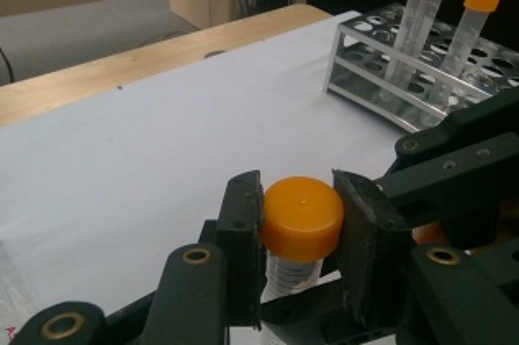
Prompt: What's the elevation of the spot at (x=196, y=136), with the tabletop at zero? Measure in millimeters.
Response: ~0 mm.

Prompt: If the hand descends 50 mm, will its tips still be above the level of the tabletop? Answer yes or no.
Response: Yes.

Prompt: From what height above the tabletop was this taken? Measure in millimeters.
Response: ~204 mm.

